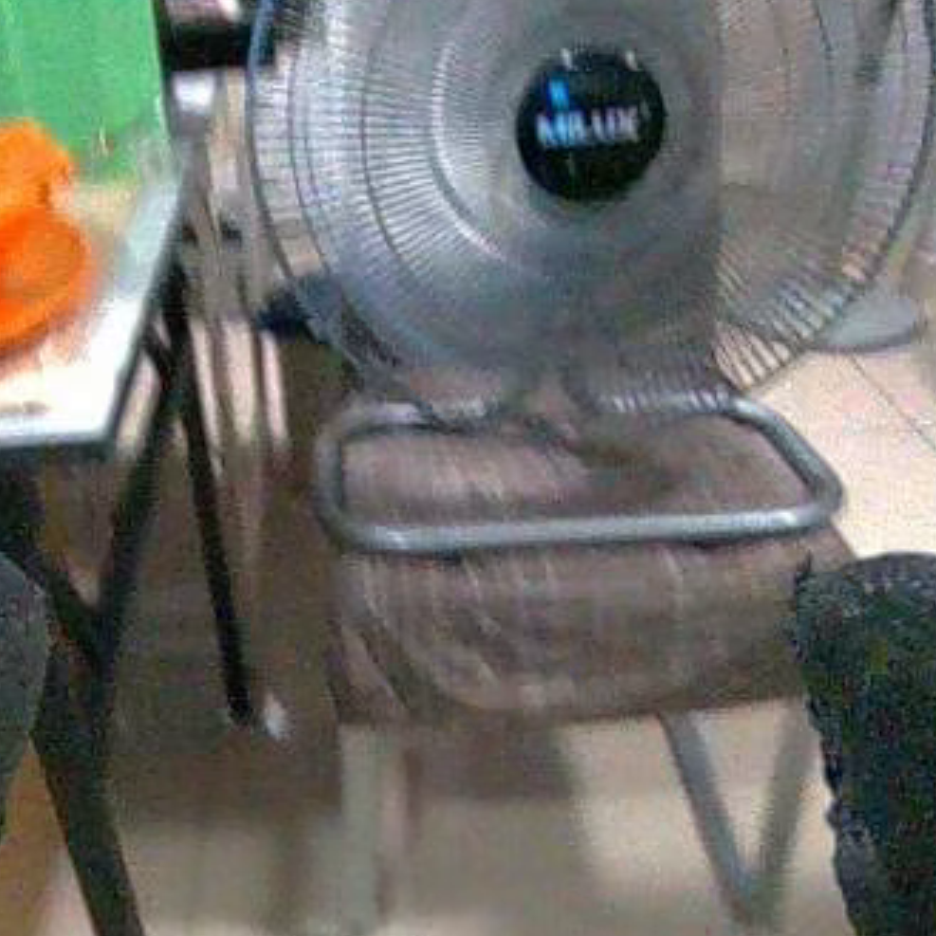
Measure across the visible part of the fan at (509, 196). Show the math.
Actual size: about 41.3 cm
Endpoints: (263, 196), (911, 196)
Size in pixels = 911 - 263 = 648 px
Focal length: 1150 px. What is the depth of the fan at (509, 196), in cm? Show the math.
Distance from the camera = focal length * actual size / size in pixels = 1150 * 41.3 / 648 = 73.3 cm
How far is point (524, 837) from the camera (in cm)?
100.7
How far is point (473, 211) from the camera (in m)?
0.74
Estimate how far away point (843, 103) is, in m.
0.69
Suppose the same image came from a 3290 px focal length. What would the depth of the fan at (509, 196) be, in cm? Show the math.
Distance from the camera = focal length * actual size / size in pixels = 3290 * 41.3 / 648 = 209.7 cm
